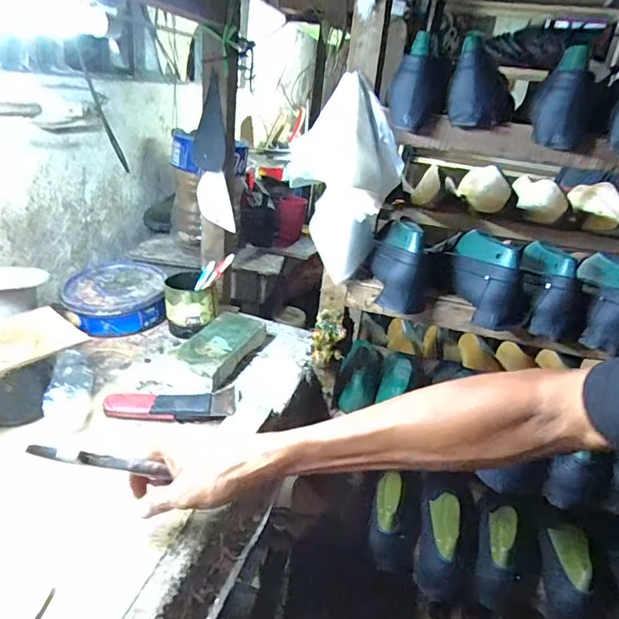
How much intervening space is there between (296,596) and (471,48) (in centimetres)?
105.8

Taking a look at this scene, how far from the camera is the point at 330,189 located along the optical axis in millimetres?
686

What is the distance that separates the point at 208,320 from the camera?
0.825 metres

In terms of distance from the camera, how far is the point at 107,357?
2.542 feet

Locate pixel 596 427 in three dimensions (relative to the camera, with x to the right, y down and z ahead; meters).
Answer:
(0.204, 0.084, 0.336)

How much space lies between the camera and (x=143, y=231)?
1.282 meters

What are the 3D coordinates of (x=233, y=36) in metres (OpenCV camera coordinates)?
(-0.125, -0.445, 0.771)

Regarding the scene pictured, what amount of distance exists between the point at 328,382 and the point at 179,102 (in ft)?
3.173

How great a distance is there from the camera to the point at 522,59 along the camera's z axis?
2042 millimetres

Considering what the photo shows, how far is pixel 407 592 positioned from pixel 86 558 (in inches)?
31.92

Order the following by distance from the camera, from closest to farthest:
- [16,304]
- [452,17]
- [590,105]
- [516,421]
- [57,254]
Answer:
[516,421] < [590,105] < [16,304] < [57,254] < [452,17]

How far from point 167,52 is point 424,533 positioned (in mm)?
1374

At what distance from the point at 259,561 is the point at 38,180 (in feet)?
3.083

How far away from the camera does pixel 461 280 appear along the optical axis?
694 mm

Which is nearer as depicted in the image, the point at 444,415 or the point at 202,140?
the point at 444,415

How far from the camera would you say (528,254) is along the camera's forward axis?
70.2cm

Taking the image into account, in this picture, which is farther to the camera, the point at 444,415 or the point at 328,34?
the point at 328,34

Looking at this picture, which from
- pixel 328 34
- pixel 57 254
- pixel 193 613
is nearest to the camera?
pixel 193 613

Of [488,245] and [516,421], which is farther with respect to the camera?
[488,245]

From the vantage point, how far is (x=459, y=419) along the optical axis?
39.9cm

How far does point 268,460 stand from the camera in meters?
0.421

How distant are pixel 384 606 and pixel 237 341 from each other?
693 millimetres

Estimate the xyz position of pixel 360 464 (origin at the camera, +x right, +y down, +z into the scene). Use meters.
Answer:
(0.046, 0.140, 0.427)
